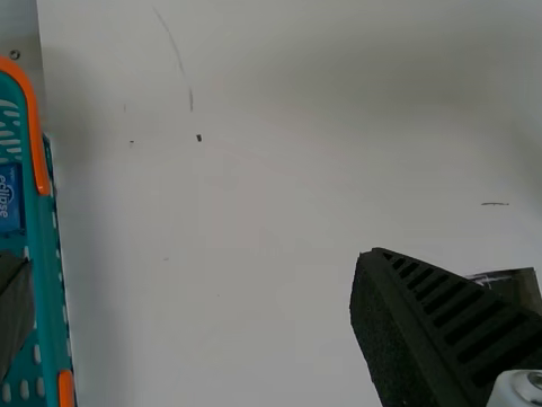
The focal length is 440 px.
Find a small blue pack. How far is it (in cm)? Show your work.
Location: (6, 221)
Edge pixels: (2, 166), (6, 235)
Apparent size = sqrt((6 - 2)**2 + (235 - 166)**2) = 69 px
Real size ~ 7.9 cm
Distance = focal length * real size / apparent size = 440 * 7.9 / 69 = 50.4 cm
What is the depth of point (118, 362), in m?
0.348
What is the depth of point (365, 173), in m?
0.373
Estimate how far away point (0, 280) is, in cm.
9.1
